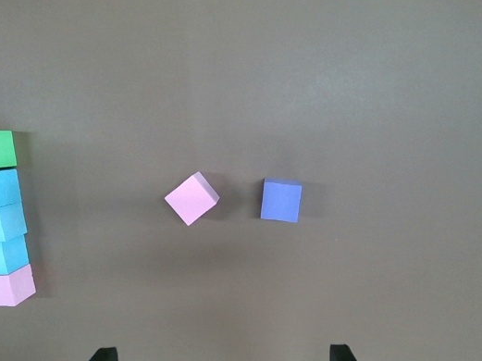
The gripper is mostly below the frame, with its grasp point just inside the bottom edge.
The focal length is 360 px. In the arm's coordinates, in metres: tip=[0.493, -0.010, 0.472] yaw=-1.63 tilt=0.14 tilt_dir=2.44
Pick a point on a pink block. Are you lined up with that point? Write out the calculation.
Pink block: at (193, 197)
Spot straight below the gripper: (261, 195)
Gap right in the image ≈ -0.105 m
Gap up in the image ≈ 0.005 m
Image right, in the arm's axes = (cos(yaw), sin(yaw)) = (cos(-1.63), sin(-1.63)) = (-0.059, -0.998)
Image up, in the arm's axes = (-sin(yaw), cos(yaw)) = (0.998, -0.059)
Move = gap right × image right + gap up × image up = -0.105 × (-0.059, -0.998) + 0.005 × (0.998, -0.059) = (0.011, 0.104) m
New position = tip + move = (0.493, -0.010) + (0.011, 0.104) = (0.504, 0.094) m
Length of the move = √(0.011² + 0.104²) = 0.105 m
Lined up (within 0.02 m)? 0.105 ≥ 0.02, so no
